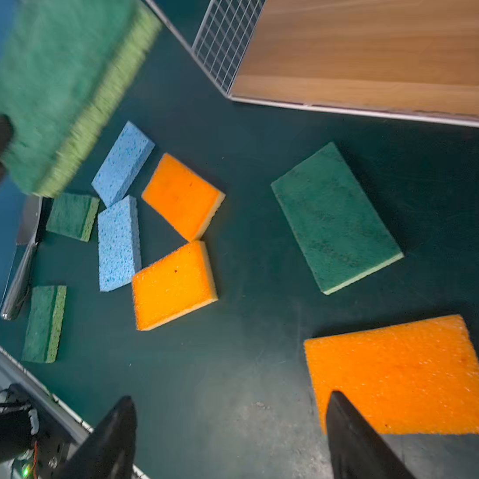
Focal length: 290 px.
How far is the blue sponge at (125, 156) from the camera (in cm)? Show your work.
Physical span ≈ 12.1 cm
Edge pixels: (101, 198), (141, 132)
Span in the image = √((141 − 101)² + (198 − 132)²) = 77 px
Depth = focal length × physical span ÷ span in the image = 290 × 12.1 ÷ 77 = 45.6 cm
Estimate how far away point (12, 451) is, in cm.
43.8
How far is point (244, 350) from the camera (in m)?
0.310
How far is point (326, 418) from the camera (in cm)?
9.6
